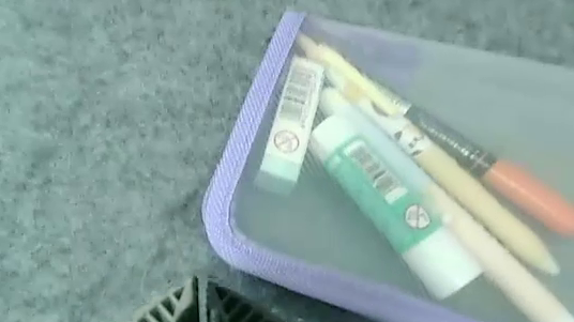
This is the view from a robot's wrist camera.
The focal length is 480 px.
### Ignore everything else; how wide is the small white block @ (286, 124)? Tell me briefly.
I'd say 1.7 cm.

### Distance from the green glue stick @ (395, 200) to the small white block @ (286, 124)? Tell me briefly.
About 5.6 cm.

